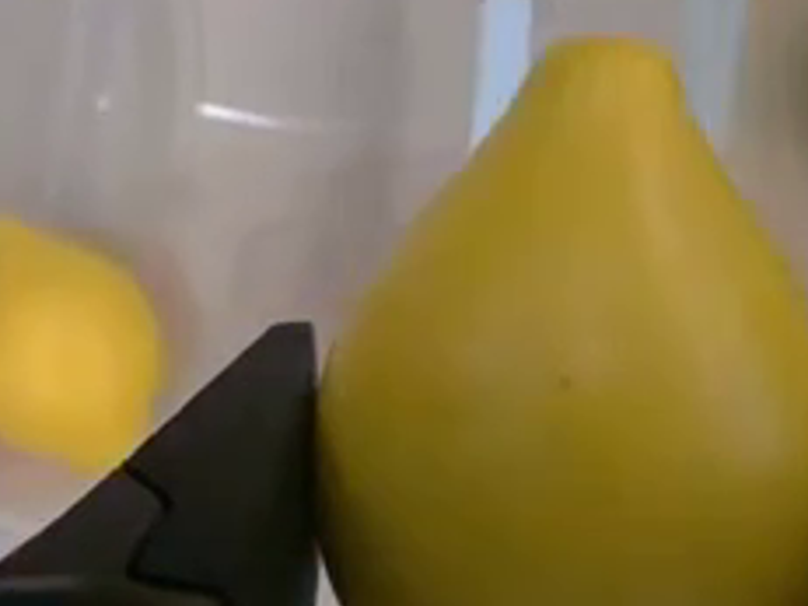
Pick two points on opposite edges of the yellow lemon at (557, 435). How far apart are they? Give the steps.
Physical span ≈ 4.3 cm
Edge pixels: (329, 568), (804, 291)
Span in the image = √((804 - 329)² + (568 - 291)²) = 550 px
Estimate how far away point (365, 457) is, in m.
0.085
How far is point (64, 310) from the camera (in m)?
0.241
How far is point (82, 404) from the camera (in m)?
0.240
